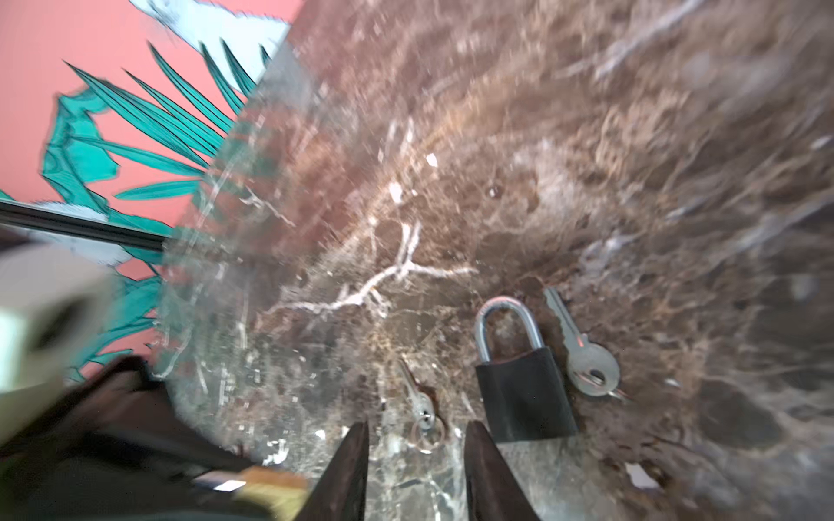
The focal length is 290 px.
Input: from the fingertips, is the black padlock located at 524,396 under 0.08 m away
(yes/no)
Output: yes
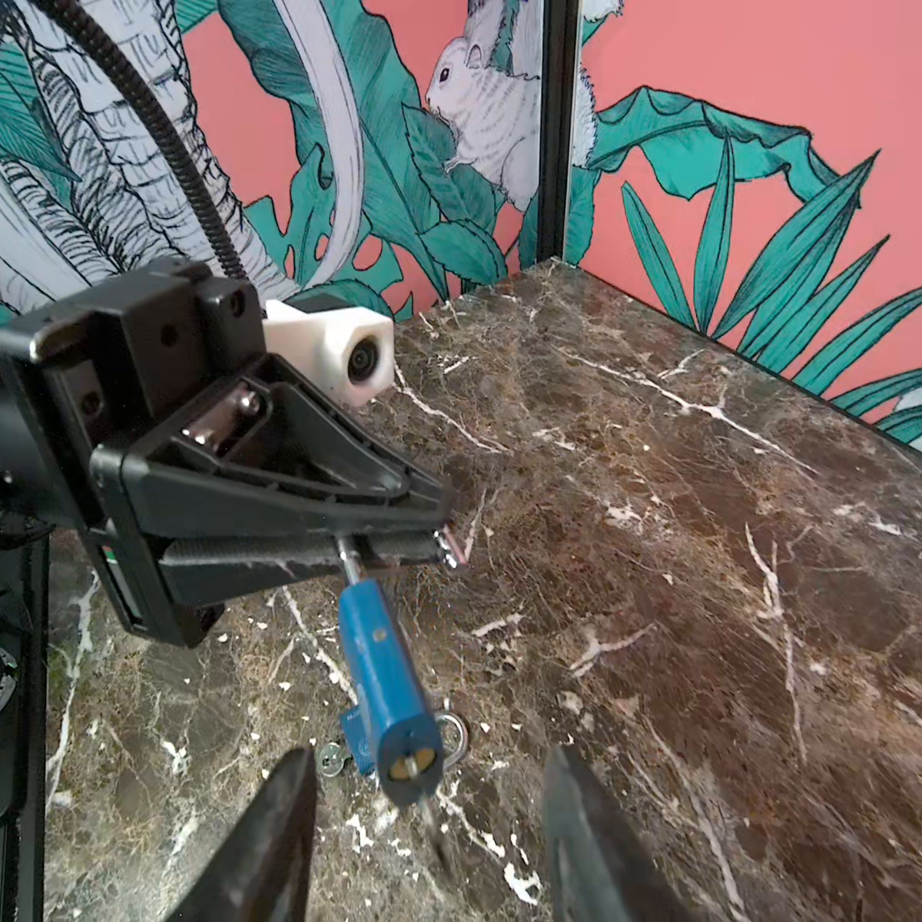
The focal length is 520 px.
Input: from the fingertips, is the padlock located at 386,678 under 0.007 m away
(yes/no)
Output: no
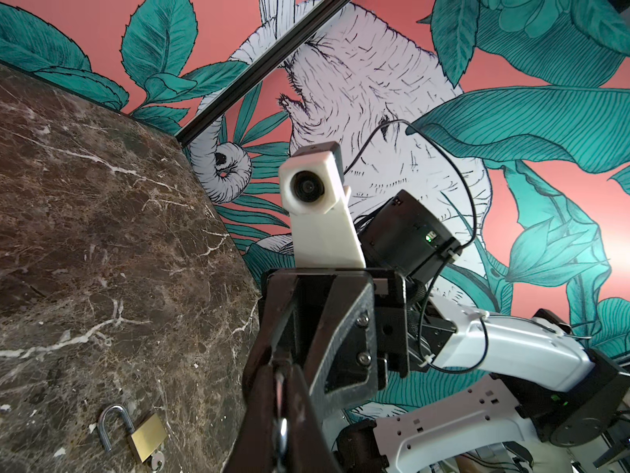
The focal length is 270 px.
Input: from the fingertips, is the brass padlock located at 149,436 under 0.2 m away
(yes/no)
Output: no
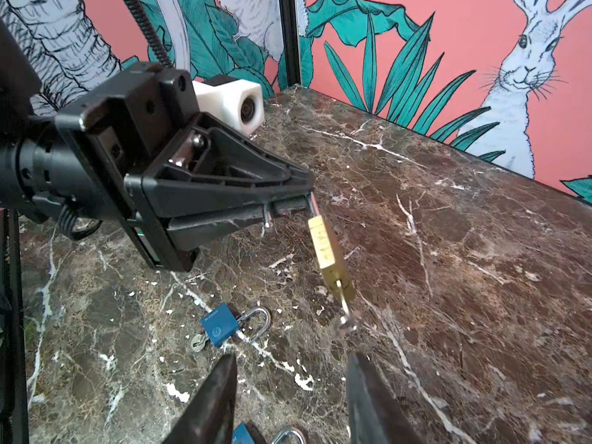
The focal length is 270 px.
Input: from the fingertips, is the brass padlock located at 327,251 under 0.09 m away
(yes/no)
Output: yes
